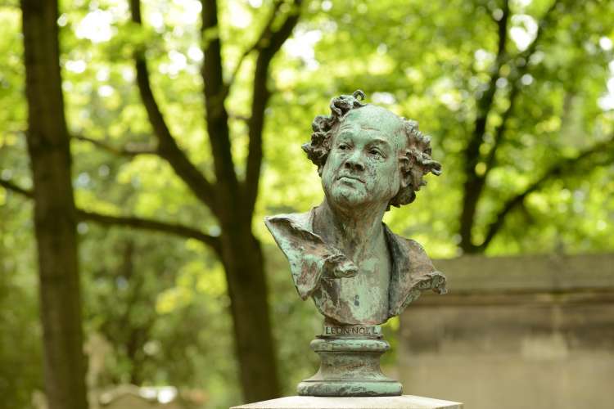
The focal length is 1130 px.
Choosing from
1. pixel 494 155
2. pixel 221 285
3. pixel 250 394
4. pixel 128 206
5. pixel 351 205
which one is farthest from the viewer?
pixel 128 206

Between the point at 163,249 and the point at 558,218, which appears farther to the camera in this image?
the point at 163,249

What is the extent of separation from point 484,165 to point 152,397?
7756mm

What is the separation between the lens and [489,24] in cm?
1692

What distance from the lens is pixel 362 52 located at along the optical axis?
16.7m

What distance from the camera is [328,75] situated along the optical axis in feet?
57.8

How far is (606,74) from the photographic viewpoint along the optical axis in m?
16.6

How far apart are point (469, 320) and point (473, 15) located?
6.98 m

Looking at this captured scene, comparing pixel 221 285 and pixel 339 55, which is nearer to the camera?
pixel 339 55

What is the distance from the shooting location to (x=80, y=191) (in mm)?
20609

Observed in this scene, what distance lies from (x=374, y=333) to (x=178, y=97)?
1301 cm

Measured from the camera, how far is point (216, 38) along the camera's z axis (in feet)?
47.3

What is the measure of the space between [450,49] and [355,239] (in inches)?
456

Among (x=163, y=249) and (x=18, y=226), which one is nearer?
(x=18, y=226)

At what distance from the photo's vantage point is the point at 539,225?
17.5 meters

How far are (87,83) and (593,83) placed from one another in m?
8.03

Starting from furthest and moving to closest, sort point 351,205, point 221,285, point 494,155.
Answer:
point 221,285 → point 494,155 → point 351,205

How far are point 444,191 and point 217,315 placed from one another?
46.7 ft

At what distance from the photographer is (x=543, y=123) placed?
17016mm

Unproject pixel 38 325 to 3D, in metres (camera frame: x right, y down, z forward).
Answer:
(-6.39, 2.88, 27.05)

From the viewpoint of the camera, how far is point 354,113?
5387 mm

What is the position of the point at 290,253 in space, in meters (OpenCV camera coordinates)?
(-0.08, 0.23, 5.27)

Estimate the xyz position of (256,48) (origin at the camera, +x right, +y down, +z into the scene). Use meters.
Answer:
(-0.65, -2.00, 14.53)
